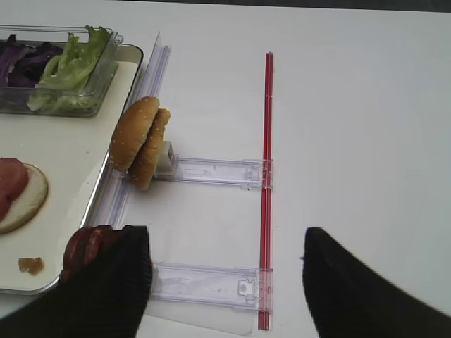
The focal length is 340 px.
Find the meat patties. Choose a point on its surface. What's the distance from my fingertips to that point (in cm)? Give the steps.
Where the fingertips would meet: at (226, 253), depth ≈ 11.9 cm
Meat patties: at (87, 246), depth ≈ 29.1 cm
Ahead = object depth - fingertip depth = 29.1 - 11.9 = 17.2 cm
Right of the fingertips ≈ -11.7 cm
Down from the fingertips ≈ 4.1 cm
Straight-line distance = √(ahead² + right² + down²) = √(17.2² + (-11.7)² + 4.1²) = 21.2 cm
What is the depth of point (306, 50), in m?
0.543
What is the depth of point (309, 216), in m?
0.371
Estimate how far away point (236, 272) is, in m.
0.336
